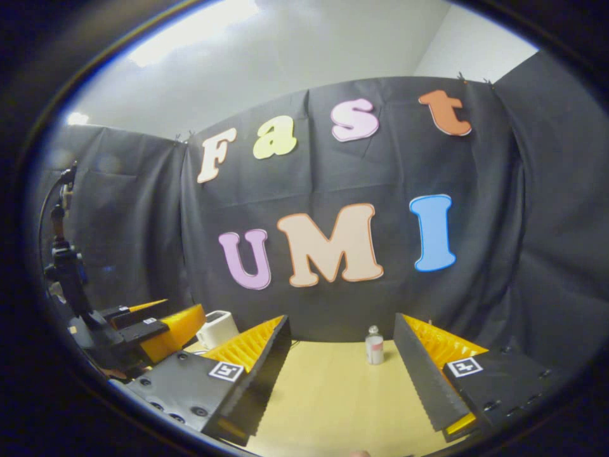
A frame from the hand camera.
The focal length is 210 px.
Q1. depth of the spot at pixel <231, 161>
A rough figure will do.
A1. Approx. 90 cm.

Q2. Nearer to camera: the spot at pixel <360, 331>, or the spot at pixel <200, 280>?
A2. The spot at pixel <360, 331>.

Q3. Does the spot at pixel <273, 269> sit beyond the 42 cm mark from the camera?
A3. Yes.

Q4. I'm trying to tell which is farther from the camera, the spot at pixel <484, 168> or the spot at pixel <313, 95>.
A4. The spot at pixel <313, 95>.

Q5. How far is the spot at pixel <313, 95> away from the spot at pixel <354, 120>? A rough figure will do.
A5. Approx. 27 cm.

